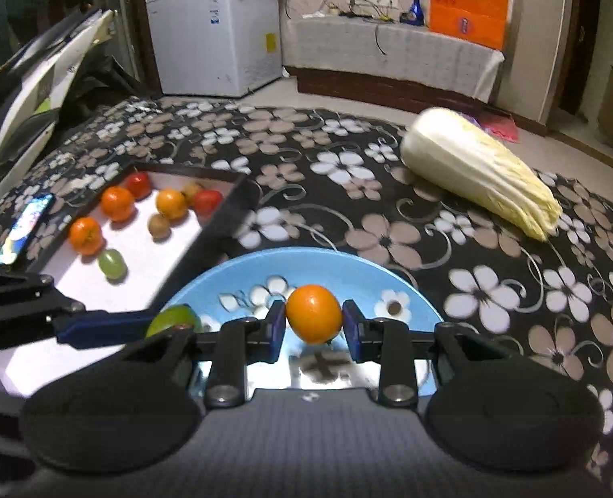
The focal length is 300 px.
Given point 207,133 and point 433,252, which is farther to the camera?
point 207,133

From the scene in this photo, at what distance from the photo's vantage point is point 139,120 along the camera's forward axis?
0.53 m

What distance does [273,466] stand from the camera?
3.9cm

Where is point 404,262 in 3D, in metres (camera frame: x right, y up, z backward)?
(0.086, -0.013, -0.253)

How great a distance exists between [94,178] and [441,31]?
1.62 metres

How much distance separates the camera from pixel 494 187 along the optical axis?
25.9 centimetres

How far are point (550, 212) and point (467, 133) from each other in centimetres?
12.5

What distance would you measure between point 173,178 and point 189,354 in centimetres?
28.9

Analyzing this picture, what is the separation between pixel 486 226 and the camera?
10.96 inches

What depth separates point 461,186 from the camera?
287 millimetres

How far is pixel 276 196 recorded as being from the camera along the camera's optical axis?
0.32 metres

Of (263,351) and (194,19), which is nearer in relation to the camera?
(263,351)

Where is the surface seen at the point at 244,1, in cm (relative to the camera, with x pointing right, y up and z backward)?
(-38.5, 147.7, -130.9)

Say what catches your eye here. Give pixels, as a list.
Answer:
- green fruit [175,317]

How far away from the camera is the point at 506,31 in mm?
1123

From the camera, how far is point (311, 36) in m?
1.41

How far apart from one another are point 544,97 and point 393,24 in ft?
3.57

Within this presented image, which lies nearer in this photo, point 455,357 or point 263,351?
point 455,357
